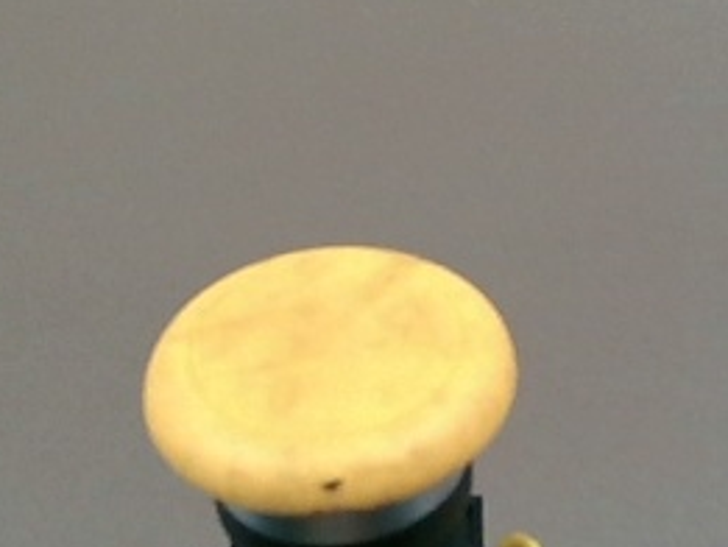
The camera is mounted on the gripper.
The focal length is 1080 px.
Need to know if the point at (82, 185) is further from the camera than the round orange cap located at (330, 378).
yes
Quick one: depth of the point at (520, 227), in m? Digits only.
0.240
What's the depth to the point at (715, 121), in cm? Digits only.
25.6
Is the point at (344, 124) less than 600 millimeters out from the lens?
yes
